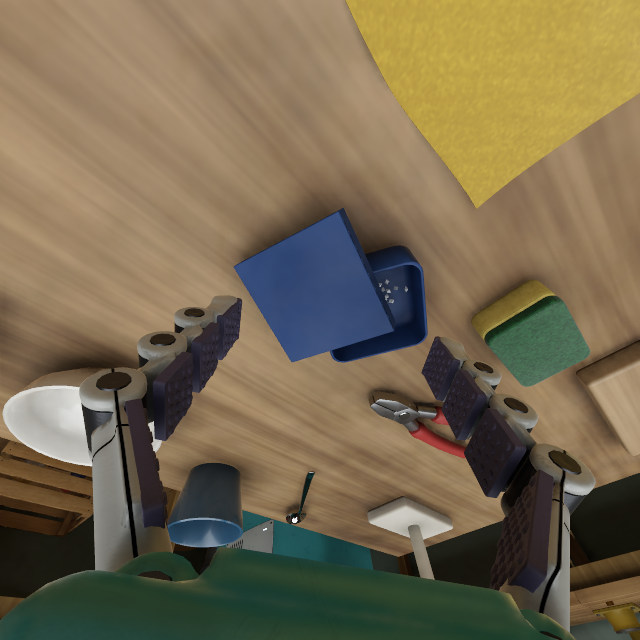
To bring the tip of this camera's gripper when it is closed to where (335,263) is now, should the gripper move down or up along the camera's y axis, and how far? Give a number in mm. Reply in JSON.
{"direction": "up", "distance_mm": 44}

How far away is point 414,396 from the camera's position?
304 mm

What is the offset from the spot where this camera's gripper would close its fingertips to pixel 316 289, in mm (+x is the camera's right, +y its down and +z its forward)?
(-10, -30, 34)

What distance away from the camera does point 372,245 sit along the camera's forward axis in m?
0.202

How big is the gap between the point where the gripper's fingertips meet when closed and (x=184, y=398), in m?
0.072

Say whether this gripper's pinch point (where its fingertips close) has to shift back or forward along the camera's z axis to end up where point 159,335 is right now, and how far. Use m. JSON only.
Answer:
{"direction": "back", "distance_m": 0.045}

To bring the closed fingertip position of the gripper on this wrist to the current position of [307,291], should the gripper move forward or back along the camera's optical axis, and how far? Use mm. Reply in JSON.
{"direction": "forward", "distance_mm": 36}

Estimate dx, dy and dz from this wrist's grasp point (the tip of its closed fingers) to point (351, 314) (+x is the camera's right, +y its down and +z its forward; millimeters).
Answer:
(11, -15, 35)

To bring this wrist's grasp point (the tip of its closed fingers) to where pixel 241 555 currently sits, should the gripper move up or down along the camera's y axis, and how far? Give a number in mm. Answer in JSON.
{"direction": "down", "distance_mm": 21}

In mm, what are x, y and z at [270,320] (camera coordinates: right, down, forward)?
(-32, 0, 202)

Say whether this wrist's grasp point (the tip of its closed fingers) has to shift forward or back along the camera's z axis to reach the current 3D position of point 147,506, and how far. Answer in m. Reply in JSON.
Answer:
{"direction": "back", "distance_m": 0.094}

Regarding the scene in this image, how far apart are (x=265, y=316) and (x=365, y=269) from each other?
0.073 meters

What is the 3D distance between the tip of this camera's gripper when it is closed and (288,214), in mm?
88

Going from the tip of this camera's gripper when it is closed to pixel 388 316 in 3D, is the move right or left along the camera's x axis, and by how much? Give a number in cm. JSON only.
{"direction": "right", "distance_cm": 3.3}

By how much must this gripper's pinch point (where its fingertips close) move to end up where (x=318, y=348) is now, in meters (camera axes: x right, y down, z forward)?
(-0.008, 0.007, 0.053)

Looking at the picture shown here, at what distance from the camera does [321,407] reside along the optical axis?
304 mm

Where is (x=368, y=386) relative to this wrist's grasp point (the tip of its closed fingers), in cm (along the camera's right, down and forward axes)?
(3.8, 5.1, 14.1)

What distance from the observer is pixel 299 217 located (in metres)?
0.188

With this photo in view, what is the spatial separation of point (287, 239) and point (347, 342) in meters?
0.072

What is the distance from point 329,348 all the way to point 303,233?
0.074 meters
